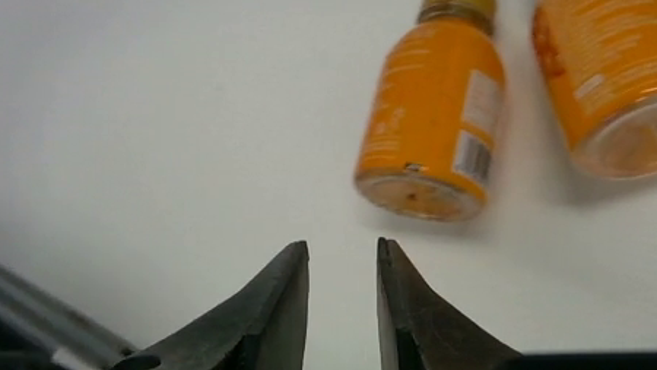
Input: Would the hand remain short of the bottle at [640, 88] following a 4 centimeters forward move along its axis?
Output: yes
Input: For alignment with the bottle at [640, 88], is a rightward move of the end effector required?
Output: yes
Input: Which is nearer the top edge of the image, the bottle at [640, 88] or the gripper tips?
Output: the bottle at [640, 88]
